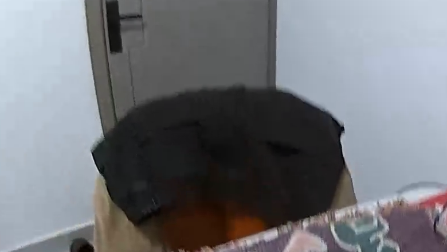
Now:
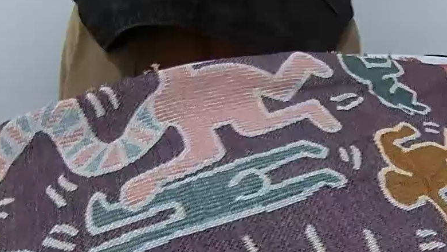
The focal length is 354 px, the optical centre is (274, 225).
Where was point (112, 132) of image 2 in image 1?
out of view
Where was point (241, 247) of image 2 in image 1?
out of view
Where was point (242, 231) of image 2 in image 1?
out of view
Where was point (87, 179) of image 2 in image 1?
out of view
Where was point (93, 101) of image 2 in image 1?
out of view
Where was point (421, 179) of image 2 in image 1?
out of view
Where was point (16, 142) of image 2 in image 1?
out of view
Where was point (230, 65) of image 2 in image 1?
out of view
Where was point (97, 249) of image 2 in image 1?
out of view
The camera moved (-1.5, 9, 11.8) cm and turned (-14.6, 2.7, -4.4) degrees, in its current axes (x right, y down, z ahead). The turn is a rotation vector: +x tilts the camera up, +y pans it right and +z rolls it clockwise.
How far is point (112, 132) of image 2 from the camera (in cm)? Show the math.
Match in image 1: out of view, so can't triangulate
Depth ~ 31.6 cm
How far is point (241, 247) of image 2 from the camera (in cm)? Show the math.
Match in image 1: out of view, so can't triangulate
Depth ~ 25.5 cm
